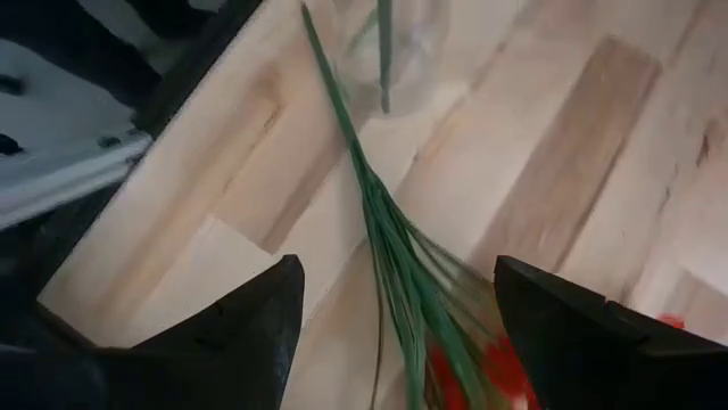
Q: Could you figure out which of the spot at pixel (69, 260) and the spot at pixel (18, 169) is farther away?
A: spot at pixel (69, 260)
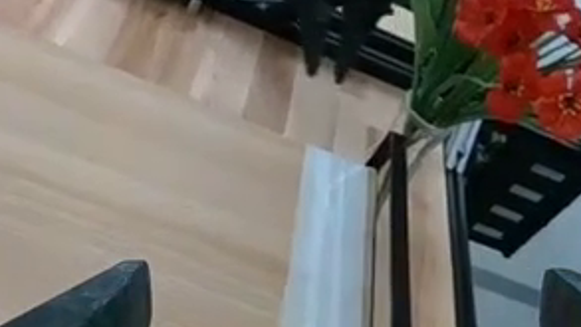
Q: Could you figure out which of the spot at pixel (401, 282) and the spot at pixel (470, 203) is farther away?
A: spot at pixel (470, 203)
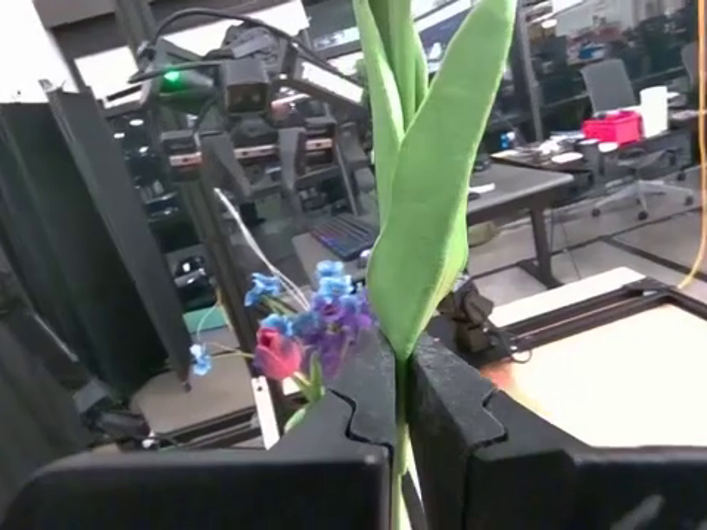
Q: Could you figure out which of the spot at pixel (572, 334) and the spot at pixel (642, 265) is farther away?
A: spot at pixel (642, 265)
